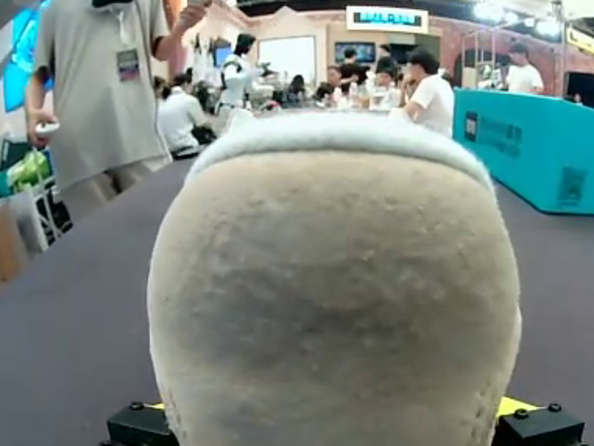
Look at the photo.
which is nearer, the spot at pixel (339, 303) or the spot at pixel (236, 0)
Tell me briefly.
Should be the spot at pixel (339, 303).
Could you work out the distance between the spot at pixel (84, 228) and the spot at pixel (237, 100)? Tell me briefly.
Roughly 2.91 m.
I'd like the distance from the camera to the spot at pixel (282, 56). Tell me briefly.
5.87 m.
